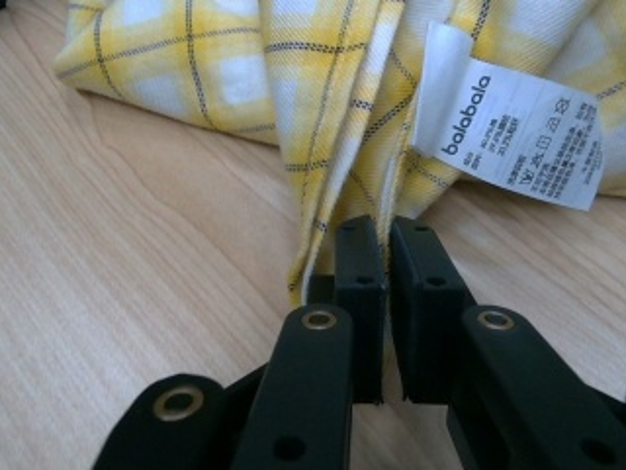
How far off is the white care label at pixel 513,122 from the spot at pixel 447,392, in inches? 2.9 inches
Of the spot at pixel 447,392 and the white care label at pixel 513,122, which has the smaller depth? The spot at pixel 447,392
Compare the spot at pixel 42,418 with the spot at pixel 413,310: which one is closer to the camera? The spot at pixel 413,310
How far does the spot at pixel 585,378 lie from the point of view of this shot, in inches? 3.9 inches
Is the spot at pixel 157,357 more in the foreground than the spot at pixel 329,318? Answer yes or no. No
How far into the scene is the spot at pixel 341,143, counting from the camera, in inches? 3.6 inches
